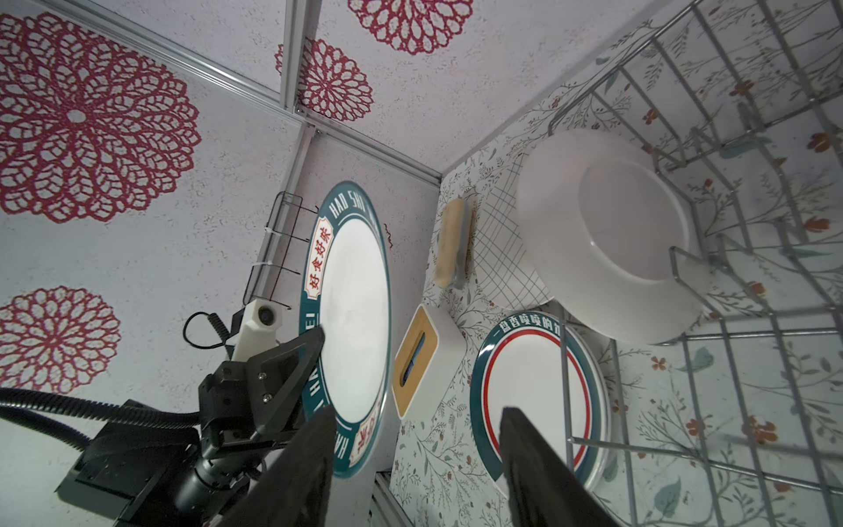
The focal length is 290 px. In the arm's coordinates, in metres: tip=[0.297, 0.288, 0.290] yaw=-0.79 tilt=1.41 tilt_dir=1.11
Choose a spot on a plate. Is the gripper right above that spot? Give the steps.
Plate: at (347, 273)
Spot straight below the gripper: (767, 472)
Offset right in the picture: about -0.094 m
Offset up in the picture: about 0.123 m
Picture right, in the arm's axes = (cos(yaw), sin(yaw)) = (cos(-0.79), sin(-0.79)) = (0.704, -0.710)
Picture up, in the arm's axes = (-sin(yaw), cos(yaw)) = (0.710, 0.704)
Move = offset right * picture right + offset up * picture up = -0.094 * (0.704, -0.710) + 0.123 * (0.710, 0.704) = (0.021, 0.153) m
New position = tip + move = (0.297, 0.288) + (0.021, 0.153) = (0.318, 0.441) m
Distance to move = sqrt(0.021^2 + 0.153^2) = 0.154 m
Lined up (within 0.02 m)? 0.154 >= 0.02, so no
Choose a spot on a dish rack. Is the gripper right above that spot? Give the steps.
Dish rack: at (692, 147)
Spot straight below the gripper: (767, 472)
Offset right in the picture: about 0.087 m, ignoring height (the point only appears left of the landing spot because of the viewpoint)
Offset up in the picture: about 0.239 m
Picture right, in the arm's axes = (cos(yaw), sin(yaw)) = (cos(-0.79), sin(-0.79)) = (0.704, -0.710)
Picture up, in the arm's axes = (-sin(yaw), cos(yaw)) = (0.710, 0.704)
Move = offset right * picture right + offset up * picture up = 0.087 * (0.704, -0.710) + 0.239 * (0.710, 0.704) = (0.231, 0.106) m
New position = tip + move = (0.297, 0.288) + (0.231, 0.106) = (0.528, 0.394) m
Distance to move = sqrt(0.231^2 + 0.106^2) = 0.254 m
Lined up (within 0.02 m)? 0.254 >= 0.02, so no
